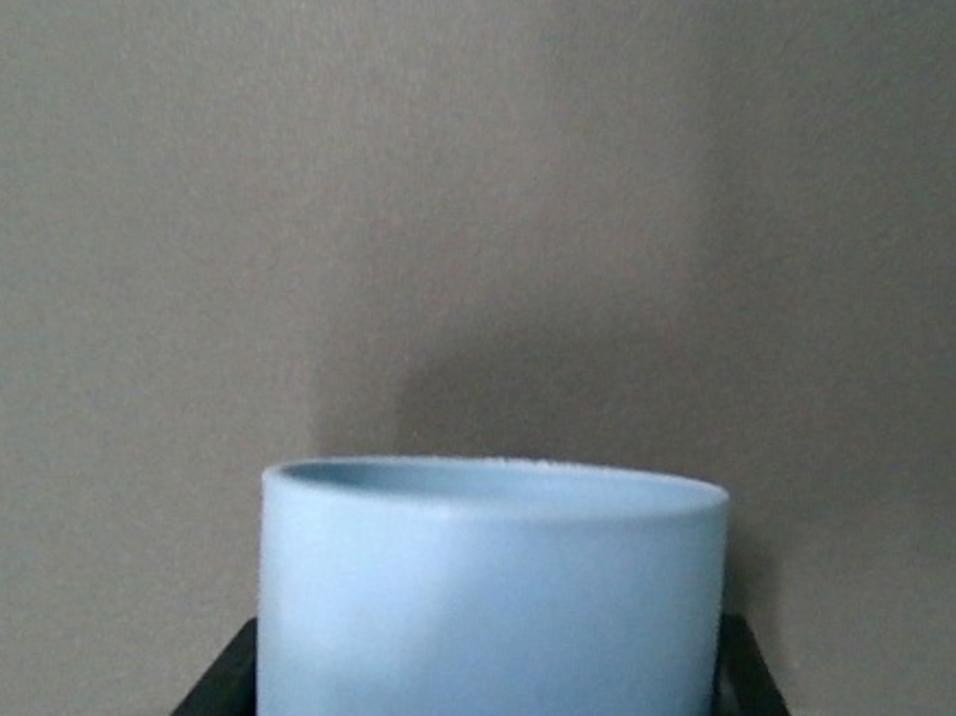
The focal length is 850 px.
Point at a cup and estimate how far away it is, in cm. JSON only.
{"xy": [487, 647], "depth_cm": 11.2}
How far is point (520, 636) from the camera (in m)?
0.113
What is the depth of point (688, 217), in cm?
17.8
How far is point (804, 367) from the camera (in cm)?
17.6
